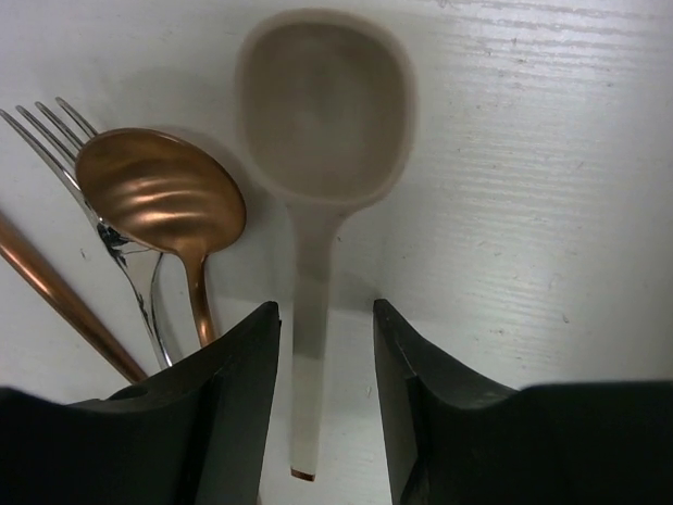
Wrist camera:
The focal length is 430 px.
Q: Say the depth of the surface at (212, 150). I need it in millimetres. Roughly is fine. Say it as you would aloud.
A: one hundred thirty-seven millimetres
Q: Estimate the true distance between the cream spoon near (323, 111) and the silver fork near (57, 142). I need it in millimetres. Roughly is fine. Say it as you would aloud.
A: ninety-two millimetres
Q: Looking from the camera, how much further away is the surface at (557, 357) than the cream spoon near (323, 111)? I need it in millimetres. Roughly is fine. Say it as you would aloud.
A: twenty-five millimetres
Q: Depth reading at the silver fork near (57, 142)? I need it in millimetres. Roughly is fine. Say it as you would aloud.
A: one hundred forty-four millimetres
